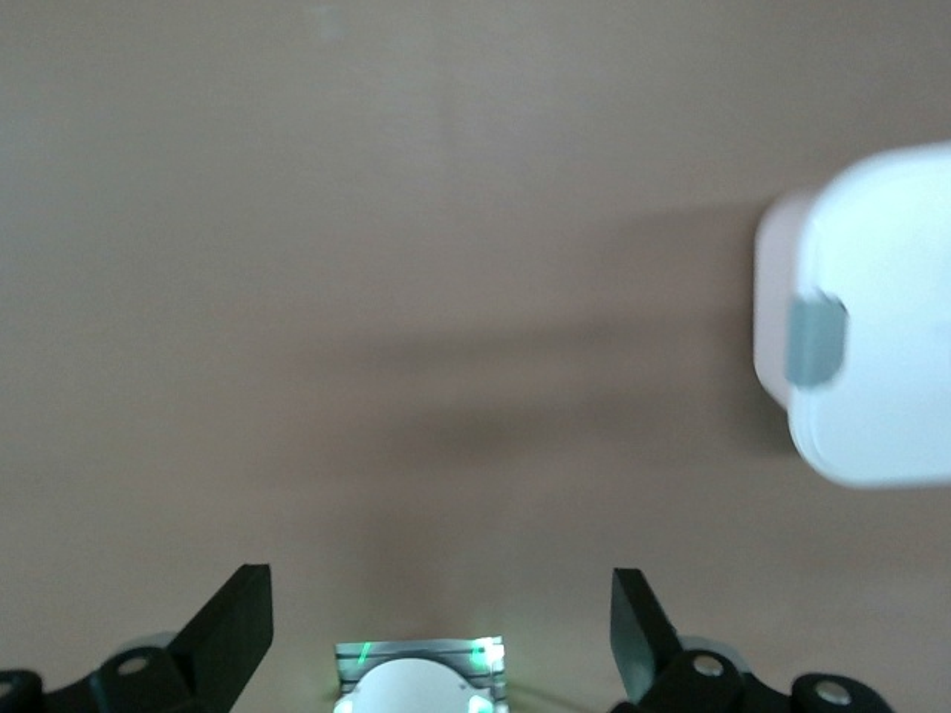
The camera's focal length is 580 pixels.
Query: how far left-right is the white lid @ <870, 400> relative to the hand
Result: Best guess: 29.0cm to the right.
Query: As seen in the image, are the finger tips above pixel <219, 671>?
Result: Yes.
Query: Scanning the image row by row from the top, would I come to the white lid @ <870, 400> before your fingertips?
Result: Yes.
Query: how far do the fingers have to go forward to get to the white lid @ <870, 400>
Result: Close to 24.8cm.
